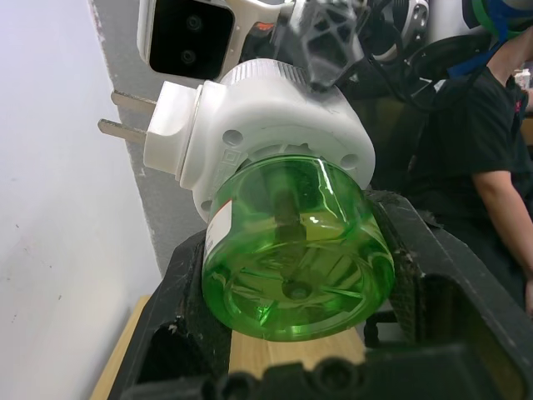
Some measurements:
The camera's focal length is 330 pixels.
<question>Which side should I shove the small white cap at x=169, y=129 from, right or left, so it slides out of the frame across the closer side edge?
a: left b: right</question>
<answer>b: right</answer>
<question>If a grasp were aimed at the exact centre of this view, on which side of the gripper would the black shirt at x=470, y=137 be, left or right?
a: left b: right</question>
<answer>b: right</answer>
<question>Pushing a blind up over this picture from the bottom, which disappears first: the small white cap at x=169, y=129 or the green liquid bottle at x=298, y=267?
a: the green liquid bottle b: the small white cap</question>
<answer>a: the green liquid bottle</answer>
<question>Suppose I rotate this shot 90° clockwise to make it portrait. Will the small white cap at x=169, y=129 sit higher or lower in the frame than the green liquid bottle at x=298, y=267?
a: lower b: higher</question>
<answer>b: higher</answer>
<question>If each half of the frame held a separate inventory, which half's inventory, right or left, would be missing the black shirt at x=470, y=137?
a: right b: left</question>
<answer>b: left</answer>
